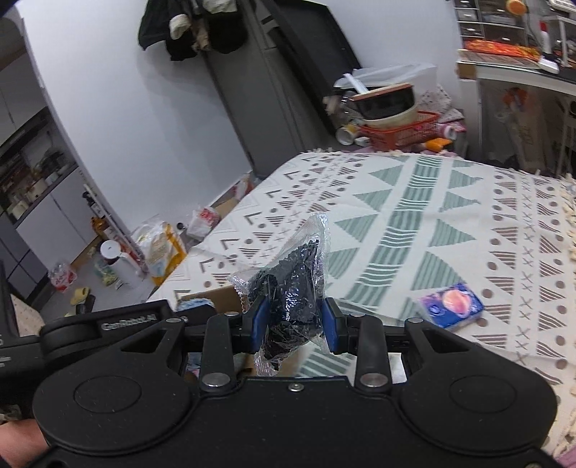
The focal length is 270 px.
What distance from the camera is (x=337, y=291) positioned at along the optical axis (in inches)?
14.53

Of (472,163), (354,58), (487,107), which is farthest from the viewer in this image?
(354,58)

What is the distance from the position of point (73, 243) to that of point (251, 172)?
69.99 inches

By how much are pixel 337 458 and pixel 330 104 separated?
2.764 ft

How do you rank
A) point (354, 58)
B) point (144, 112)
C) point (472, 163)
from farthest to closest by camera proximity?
point (144, 112) > point (354, 58) > point (472, 163)

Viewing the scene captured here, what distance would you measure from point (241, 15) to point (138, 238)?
1.202 meters

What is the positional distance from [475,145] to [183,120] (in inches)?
55.03

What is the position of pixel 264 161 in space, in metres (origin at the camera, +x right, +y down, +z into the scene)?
(-0.203, -0.486, 1.677)

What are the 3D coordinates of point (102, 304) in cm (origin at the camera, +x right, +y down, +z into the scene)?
(-121.8, 41.8, 133.5)

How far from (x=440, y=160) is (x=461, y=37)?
427 millimetres

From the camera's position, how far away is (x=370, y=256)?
403 millimetres

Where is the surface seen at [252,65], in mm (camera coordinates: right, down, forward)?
(-221, -888, 1173)

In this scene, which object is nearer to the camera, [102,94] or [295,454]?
[295,454]

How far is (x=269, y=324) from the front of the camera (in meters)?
0.131

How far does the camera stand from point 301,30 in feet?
2.124

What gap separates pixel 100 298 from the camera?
4.537 feet

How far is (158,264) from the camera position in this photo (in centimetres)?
120.0

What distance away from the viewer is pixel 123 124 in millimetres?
1062

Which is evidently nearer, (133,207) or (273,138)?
(133,207)

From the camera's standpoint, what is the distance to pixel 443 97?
2.479 ft

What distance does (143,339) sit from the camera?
0.074m

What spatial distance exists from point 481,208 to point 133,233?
139.3cm

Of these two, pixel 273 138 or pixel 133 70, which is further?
pixel 273 138
